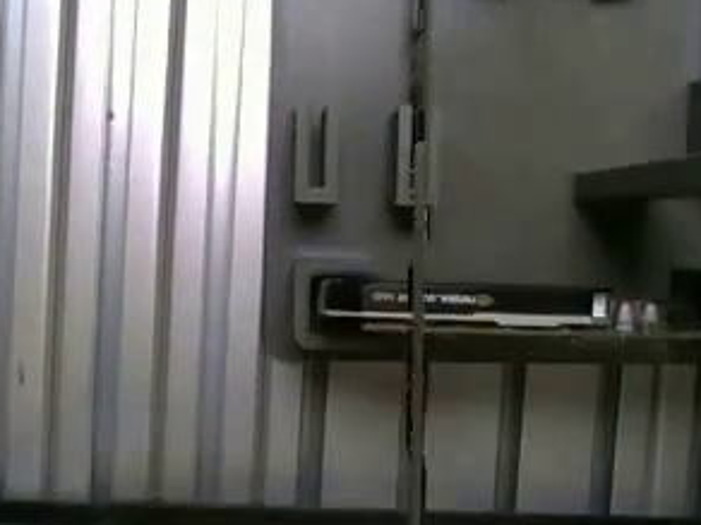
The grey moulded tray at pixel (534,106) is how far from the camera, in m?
0.363 m, roughly.
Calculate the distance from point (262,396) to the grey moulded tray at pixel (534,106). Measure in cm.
Looks like 15.2 cm.
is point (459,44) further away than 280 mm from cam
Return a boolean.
true
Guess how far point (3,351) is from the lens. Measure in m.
Looks like 0.353 m.
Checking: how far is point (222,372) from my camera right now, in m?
The depth is 0.362 m.
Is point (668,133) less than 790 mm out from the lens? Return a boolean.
true
